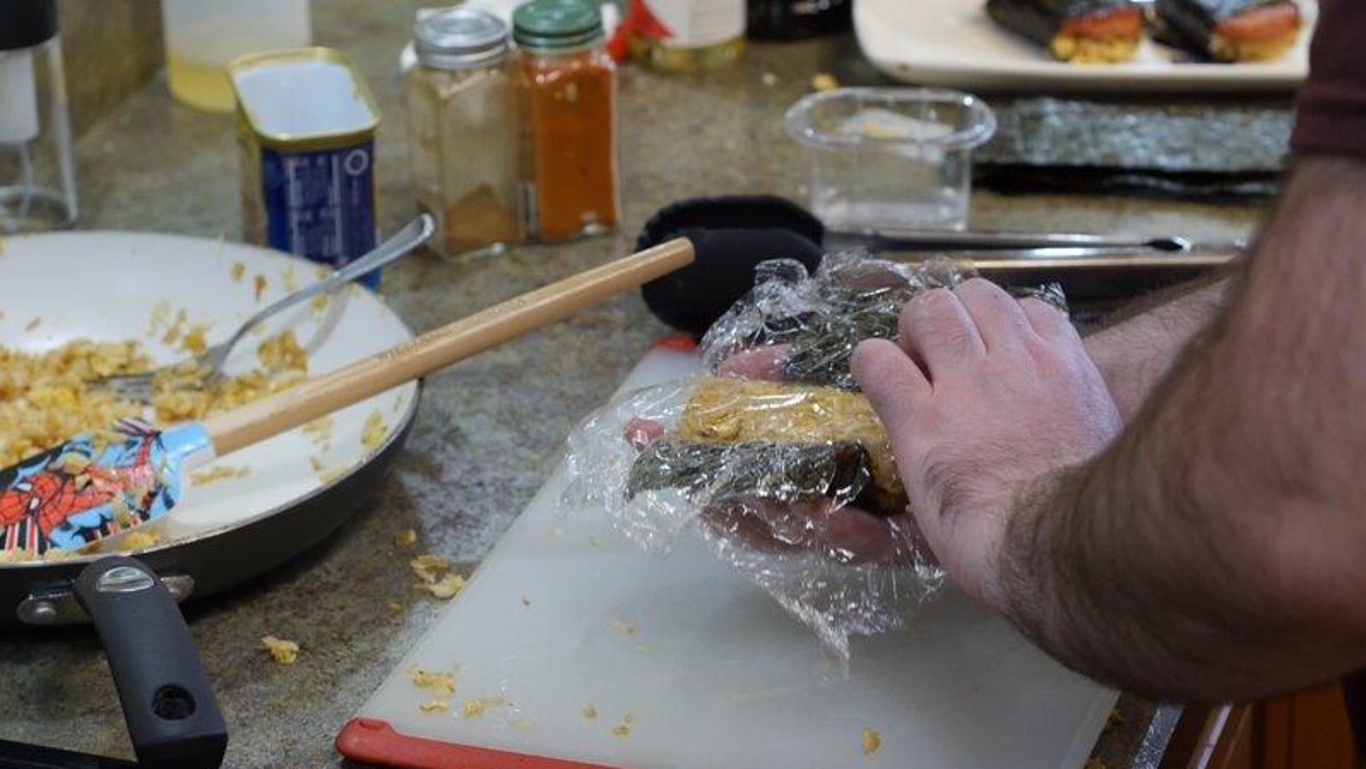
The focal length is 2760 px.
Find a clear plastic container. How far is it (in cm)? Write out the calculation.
Pixel: (890, 154)
Edge pixels: (791, 136), (971, 158)
Size in pixels = √((971 - 791)² + (158 - 136)²) = 181 px
Physical size ≈ 10.0 cm
Depth = focal length · physical size / size in pixels = 2760 · 10.0 / 181 = 152.5 cm
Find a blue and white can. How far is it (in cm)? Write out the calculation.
Pixel: (307, 154)
Edge pixels: (286, 50), (329, 264)
Size in pixels = √((329 - 286)² + (264 - 50)²) = 218 px
Physical size ≈ 11.0 cm
Depth = focal length · physical size / size in pixels = 2760 · 11.0 / 218 = 139.3 cm
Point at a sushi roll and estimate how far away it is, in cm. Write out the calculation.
Pixel: (769, 446)
Edge pixels: (629, 439), (892, 453)
Size in pixels = √((892 - 629)² + (453 - 439)²) = 263 px
Physical size ≈ 10.9 cm
Depth = focal length · physical size / size in pixels = 2760 · 10.9 / 263 = 114.4 cm
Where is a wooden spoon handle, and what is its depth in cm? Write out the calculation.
Pixel: (440, 348)
Edge pixels: (211, 441), (694, 249)
Size in pixels = √((694 - 211)² + (441 - 249)²) = 520 px
Physical size ≈ 23.0 cm
Depth = focal length · physical size / size in pixels = 2760 · 23.0 / 520 = 122.1 cm
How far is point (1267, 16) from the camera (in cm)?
166.8
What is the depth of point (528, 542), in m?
1.225
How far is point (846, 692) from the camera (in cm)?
114.1
